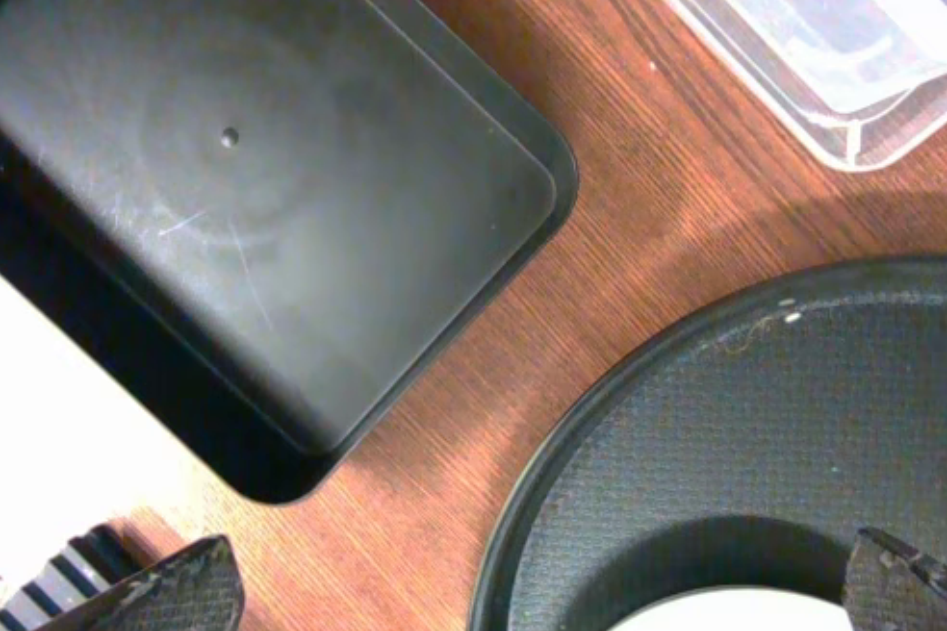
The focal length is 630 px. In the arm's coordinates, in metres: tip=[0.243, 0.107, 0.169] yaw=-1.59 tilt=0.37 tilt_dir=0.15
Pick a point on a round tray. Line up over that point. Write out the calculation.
Round tray: pixel (917, 399)
Where the gripper would land: (574, 387)
Error right in the image ≈ 0.145 m
Error up in the image ≈ -0.001 m
Image right, in the arm's axes = (cos(yaw), sin(yaw)) = (cos(-1.59), sin(-1.59)) = (-0.019, -1.000)
Image up, in the arm's axes = (-sin(yaw), cos(yaw)) = (1.000, -0.019)
Move = error right × image right + error up × image up = 0.145 × (-0.019, -1.000) + (-0.001) × (1.000, -0.019) = (-0.004, -0.145) m
Goal = tip + move = (0.243, 0.107) + (-0.004, -0.145) = (0.239, -0.038) m
Distance to move = √((-0.004)² + (-0.145)²) = 0.145 m
Lined up before moving (within 0.02 m)? 0.145 ≥ 0.02, so no
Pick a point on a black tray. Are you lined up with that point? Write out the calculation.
Black tray: pixel (283, 158)
Where the gripper would land: (574, 387)
Error right in the image ≈ -0.127 m
Error up in the image ≈ 0.099 m
Image right, in the arm's axes = (cos(yaw), sin(yaw)) = (cos(-1.59), sin(-1.59)) = (-0.019, -1.000)
Image up, in the arm's axes = (-sin(yaw), cos(yaw)) = (1.000, -0.019)
Move = error right × image right + error up × image up = -0.127 × (-0.019, -1.000) + 0.099 × (1.000, -0.019) = (0.101, 0.125) m
Goal = tip + move = (0.243, 0.107) + (0.101, 0.125) = (0.344, 0.232) m
Distance to move = √(0.101² + 0.125²) = 0.161 m
Lined up (within 0.02 m)? 0.161 ≥ 0.02, so no
